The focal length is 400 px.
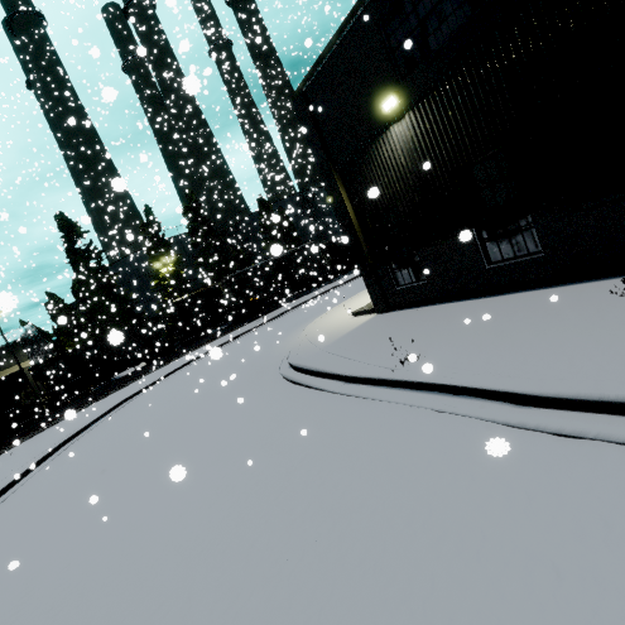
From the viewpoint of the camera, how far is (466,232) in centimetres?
560

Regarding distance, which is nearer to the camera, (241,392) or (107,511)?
(107,511)

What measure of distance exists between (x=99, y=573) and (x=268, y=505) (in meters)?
2.66

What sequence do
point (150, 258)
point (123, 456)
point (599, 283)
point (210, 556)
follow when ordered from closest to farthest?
point (210, 556) → point (599, 283) → point (123, 456) → point (150, 258)

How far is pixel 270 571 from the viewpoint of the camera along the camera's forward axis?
4.08 meters

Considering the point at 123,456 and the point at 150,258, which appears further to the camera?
the point at 150,258

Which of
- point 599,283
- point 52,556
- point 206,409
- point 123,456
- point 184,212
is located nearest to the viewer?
point 52,556

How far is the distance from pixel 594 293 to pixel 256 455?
6851 millimetres

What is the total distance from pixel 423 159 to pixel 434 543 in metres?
9.55

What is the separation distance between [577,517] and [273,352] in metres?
14.8

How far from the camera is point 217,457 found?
7.92 m

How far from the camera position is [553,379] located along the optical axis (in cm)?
528

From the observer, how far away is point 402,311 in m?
13.5

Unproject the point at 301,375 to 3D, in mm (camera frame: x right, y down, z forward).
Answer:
(-363, 1825, 11365)

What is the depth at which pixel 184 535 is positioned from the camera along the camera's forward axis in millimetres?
5422

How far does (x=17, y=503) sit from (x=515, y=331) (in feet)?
44.2

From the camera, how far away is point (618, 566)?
9.57 ft

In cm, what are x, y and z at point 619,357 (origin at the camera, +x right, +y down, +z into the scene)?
(370, 58, 525)

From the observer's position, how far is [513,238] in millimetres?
9977

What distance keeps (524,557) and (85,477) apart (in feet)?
35.8

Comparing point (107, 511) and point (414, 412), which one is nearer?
point (414, 412)

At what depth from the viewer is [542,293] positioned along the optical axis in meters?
9.23

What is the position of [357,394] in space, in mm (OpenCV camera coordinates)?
(879, 1673, 8117)
